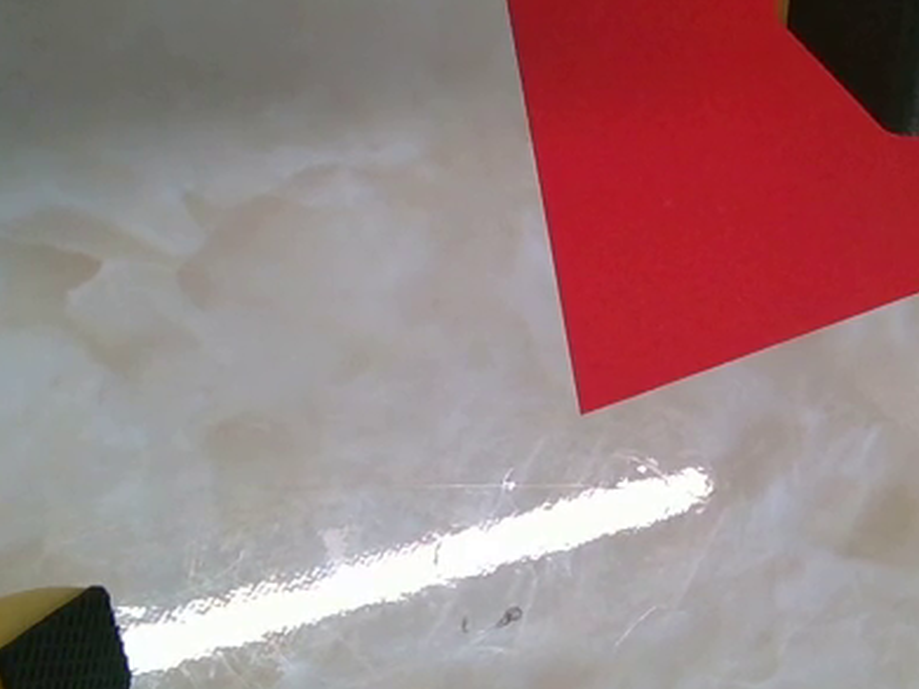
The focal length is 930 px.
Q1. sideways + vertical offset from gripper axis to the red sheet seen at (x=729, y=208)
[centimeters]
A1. right by 3.4, then up by 0.2

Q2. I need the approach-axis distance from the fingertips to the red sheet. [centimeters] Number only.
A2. 12.3

